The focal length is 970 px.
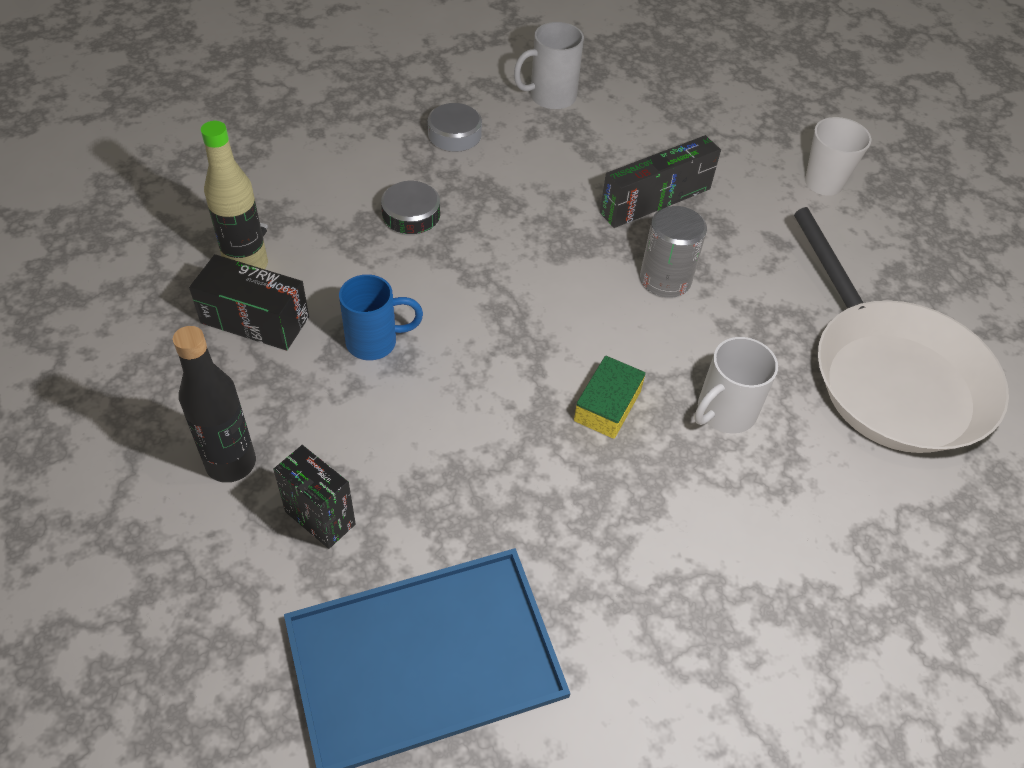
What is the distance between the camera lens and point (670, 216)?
1290 mm

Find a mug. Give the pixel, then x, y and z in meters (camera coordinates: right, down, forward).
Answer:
(375, 325), at (-0.170, -0.073, 1.207)

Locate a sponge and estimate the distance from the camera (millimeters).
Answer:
(609, 396), 1191 millimeters

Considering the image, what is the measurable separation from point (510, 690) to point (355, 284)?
0.537 meters

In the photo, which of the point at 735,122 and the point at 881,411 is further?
the point at 735,122

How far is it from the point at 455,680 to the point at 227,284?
1.891 feet

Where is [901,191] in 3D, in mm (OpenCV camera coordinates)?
(609, -301, 1511)

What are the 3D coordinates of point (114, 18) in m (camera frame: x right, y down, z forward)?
(-0.695, -0.639, 1.690)

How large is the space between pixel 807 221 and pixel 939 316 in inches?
8.60

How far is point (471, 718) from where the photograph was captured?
982 millimetres

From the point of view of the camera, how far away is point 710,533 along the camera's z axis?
1.128 m

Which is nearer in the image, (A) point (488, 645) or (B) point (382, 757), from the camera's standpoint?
(B) point (382, 757)

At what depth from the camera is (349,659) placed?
3.324 feet

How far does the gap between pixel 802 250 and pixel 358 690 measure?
88.6 centimetres

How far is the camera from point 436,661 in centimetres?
101.6

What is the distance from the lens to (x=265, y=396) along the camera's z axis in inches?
47.87

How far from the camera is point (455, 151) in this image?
1512 mm

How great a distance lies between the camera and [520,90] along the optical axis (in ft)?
5.316

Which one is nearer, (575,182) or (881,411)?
(881,411)
